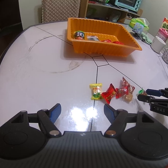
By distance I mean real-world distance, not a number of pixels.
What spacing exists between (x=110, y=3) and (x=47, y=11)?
2.715ft

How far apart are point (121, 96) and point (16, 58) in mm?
364

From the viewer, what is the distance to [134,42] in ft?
1.070

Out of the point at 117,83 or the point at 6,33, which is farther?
the point at 6,33

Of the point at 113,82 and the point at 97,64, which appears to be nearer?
the point at 113,82

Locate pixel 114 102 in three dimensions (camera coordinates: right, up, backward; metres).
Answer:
(0.082, -0.049, -0.244)

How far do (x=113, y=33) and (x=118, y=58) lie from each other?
0.598 ft

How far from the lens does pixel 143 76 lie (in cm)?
31.6

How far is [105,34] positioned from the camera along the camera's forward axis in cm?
43.0

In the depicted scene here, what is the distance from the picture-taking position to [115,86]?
271mm

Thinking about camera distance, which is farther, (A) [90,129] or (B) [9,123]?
(A) [90,129]

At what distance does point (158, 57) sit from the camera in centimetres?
43.5

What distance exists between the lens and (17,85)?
0.738 ft

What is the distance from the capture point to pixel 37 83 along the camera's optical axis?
0.784 feet

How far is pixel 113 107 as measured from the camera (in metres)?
0.236

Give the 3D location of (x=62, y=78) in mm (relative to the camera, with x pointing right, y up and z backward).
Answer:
(-59, 17, -261)

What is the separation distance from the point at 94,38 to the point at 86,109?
0.909ft

